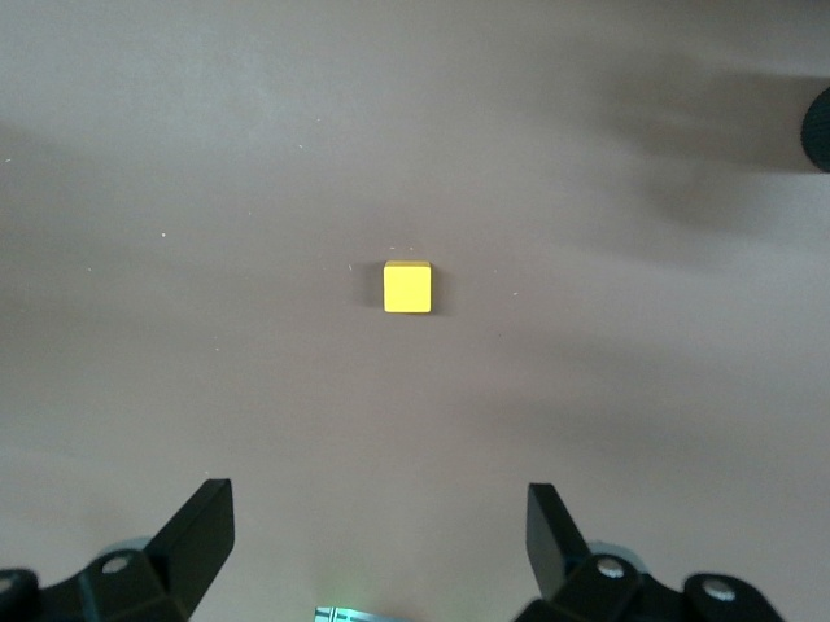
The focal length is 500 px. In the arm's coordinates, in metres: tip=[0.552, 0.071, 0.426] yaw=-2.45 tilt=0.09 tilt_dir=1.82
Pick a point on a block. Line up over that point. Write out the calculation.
Block: pixel (407, 279)
Going straight down, the gripper lands at: (418, 298)
Offset right in the picture ~ -0.011 m
Offset up in the picture ~ 0.021 m
Picture right, in the arm's axes = (cos(yaw), sin(yaw)) = (cos(-2.45), sin(-2.45)) = (-0.770, -0.638)
Picture up, in the arm's axes = (-sin(yaw), cos(yaw)) = (0.638, -0.770)
Move = offset right * picture right + offset up * picture up = -0.011 * (-0.770, -0.638) + 0.021 * (0.638, -0.770) = (0.022, -0.009) m
Target = tip + move = (0.552, 0.071) + (0.022, -0.009) = (0.574, 0.062) m
Distance to move = sqrt(0.022**2 + (-0.009)**2) = 0.024 m
Lined up already (within 0.02 m)? 0.024 >= 0.02, so no
